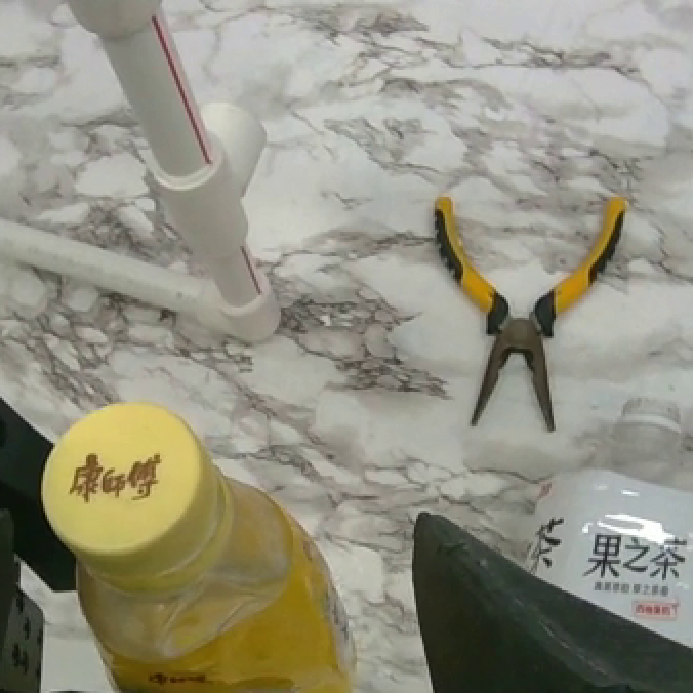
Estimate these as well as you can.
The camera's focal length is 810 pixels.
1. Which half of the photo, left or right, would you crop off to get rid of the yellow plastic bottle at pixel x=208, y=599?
left
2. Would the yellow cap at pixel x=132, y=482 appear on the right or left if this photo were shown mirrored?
right
